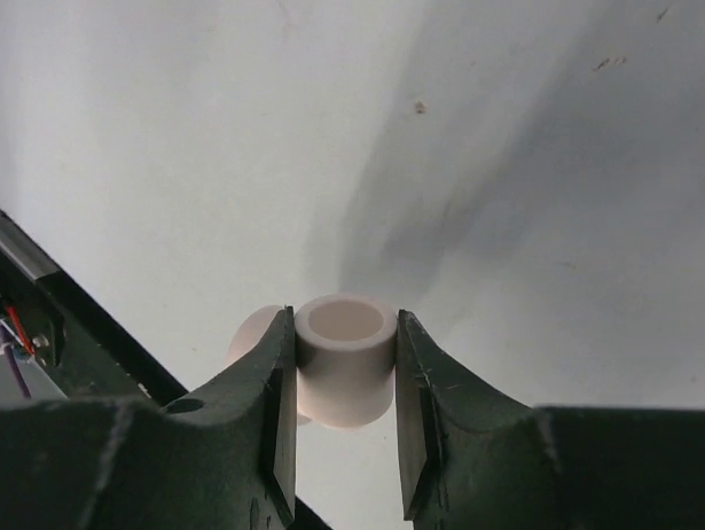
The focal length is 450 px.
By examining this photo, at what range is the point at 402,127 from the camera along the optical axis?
0.166 meters

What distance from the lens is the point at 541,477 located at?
0.037 m

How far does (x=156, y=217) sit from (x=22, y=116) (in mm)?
146

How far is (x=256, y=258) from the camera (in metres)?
0.234

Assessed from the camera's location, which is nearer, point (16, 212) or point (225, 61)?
point (225, 61)

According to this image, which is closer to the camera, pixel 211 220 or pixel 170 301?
pixel 211 220

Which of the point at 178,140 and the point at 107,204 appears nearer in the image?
the point at 178,140

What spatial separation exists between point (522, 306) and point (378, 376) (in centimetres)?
6.5

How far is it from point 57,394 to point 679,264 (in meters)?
0.538

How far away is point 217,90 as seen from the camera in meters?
0.209

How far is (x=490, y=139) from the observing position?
0.151 m

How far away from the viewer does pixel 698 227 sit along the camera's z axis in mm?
127

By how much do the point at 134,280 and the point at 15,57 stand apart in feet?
0.538

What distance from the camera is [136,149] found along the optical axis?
10.14 inches

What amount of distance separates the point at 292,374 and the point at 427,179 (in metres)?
0.101

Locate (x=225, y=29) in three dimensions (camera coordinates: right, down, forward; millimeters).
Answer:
(-55, -103, 195)

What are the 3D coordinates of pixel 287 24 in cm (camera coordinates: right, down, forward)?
(-2.6, -9.6, 17.8)

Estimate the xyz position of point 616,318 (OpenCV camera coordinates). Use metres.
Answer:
(0.088, 0.018, 0.148)

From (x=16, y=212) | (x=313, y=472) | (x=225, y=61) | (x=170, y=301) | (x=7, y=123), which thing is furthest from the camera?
(x=16, y=212)

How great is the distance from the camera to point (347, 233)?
196 millimetres

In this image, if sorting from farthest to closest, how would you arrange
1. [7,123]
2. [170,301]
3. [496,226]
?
[7,123] > [170,301] > [496,226]

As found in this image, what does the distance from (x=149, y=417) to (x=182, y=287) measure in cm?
25.8

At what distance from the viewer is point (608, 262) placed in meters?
0.143
